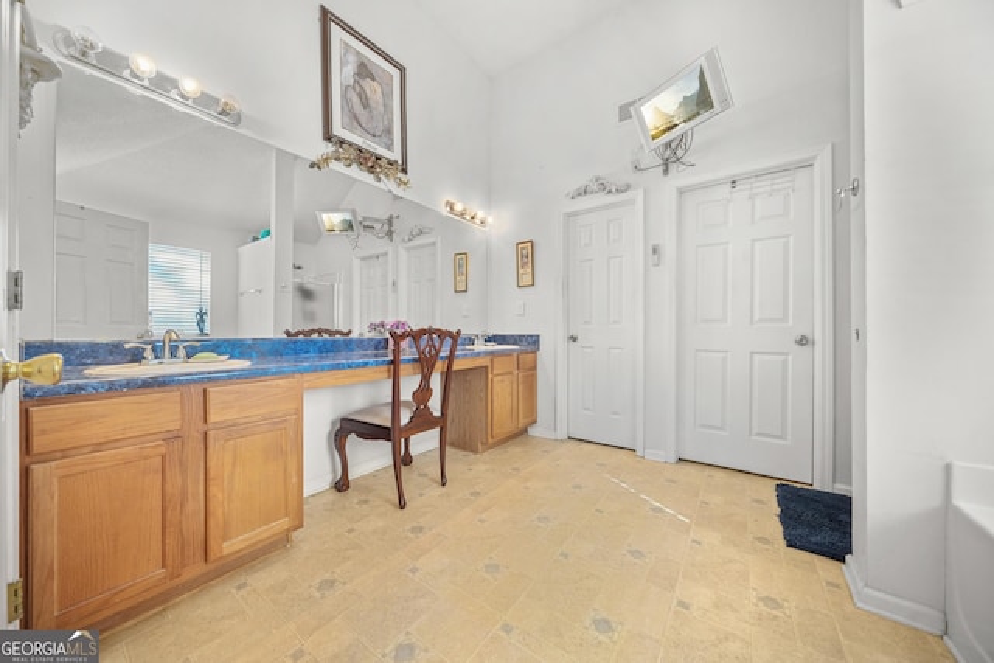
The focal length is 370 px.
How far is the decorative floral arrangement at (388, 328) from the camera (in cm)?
265.4
